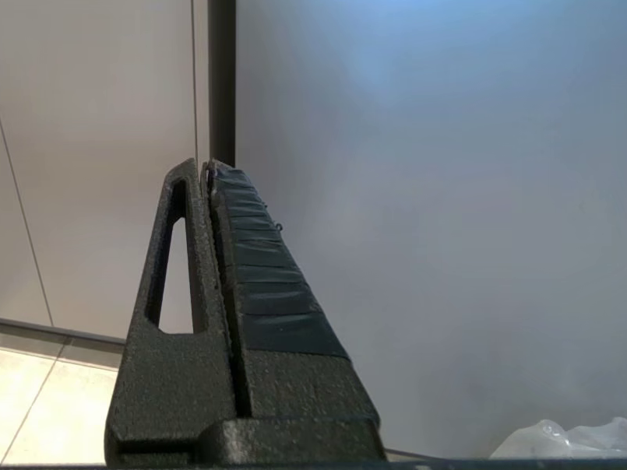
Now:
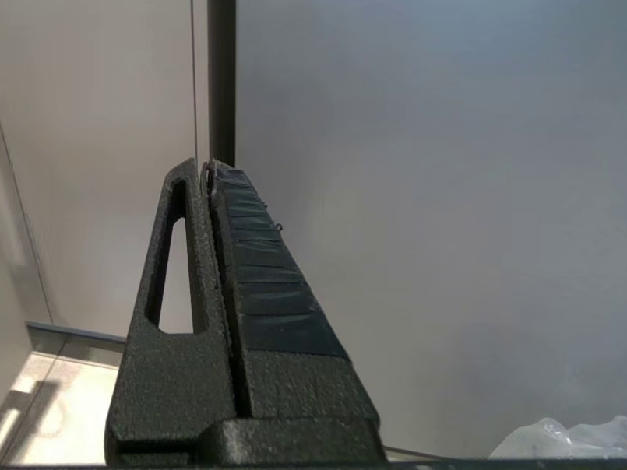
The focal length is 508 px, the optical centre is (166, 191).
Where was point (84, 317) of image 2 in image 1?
[84, 319]
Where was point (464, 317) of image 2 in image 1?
[463, 318]
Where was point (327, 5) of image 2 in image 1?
[327, 8]
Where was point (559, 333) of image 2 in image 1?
[558, 335]
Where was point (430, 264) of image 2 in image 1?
[429, 266]
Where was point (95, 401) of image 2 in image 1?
[95, 402]
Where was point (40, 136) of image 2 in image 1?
[41, 138]
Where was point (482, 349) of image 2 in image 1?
[481, 351]
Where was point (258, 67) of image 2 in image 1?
[258, 69]
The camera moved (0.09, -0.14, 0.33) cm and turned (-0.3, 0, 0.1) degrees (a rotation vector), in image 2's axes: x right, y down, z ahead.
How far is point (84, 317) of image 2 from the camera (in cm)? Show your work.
Same point in image 1: (84, 319)
Lens distortion: small
With the camera's turn undone = (84, 319) rotated by (0.3, 0, -0.1) degrees = (84, 316)
Disparity in y = 316 - 317 = -1 px, too small to triangulate
Depth by eye ≈ 93.2 cm
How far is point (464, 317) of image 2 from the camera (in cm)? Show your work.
Same point in image 1: (463, 318)
Lens distortion: small
With the camera's turn undone = (463, 318) rotated by (0.3, 0, -0.1) degrees = (463, 315)
Disparity in y = 315 - 317 = -2 px, too small to triangulate
Depth by eye ≈ 62.4 cm
